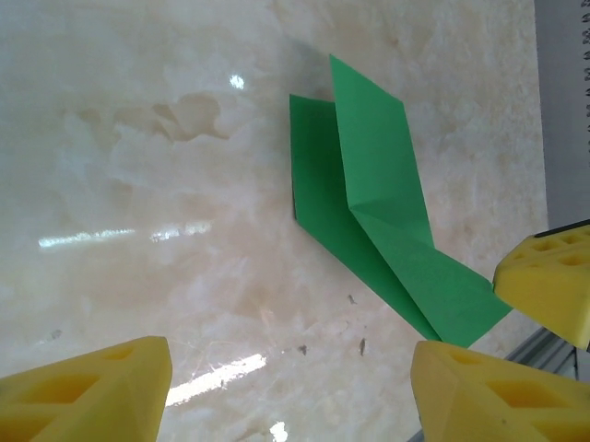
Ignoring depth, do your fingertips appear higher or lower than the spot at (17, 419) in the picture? Higher.
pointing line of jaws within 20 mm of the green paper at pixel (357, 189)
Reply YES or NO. NO.
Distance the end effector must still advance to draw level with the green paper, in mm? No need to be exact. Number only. 126
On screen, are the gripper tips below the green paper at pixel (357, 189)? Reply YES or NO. YES.
